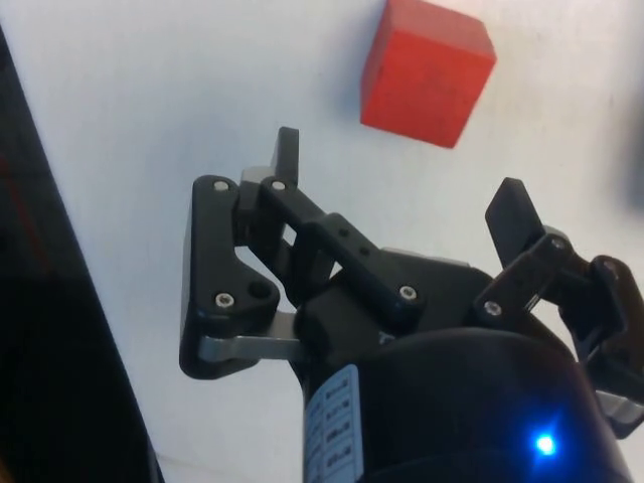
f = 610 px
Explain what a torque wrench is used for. A torque wrench is used to tighten bolts or nuts to a specific torque.
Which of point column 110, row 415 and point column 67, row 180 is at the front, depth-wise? Point column 67, row 180 is nearer.
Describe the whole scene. A black robotic gripper with open jaws reaches over a pale, flat surface, with a red block lying just beyond its fingers. A blue light glows on the gripper's body, and a dark area runs along the left side of the view.
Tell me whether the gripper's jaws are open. Yes, they're open.
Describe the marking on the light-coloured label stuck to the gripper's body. Rows of small dark print
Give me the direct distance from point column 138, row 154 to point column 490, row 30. roughly 212 mm
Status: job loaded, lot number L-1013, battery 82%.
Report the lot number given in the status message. The lot number is L-1013.
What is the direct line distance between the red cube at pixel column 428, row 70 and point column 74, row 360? Looks like 1314 mm.
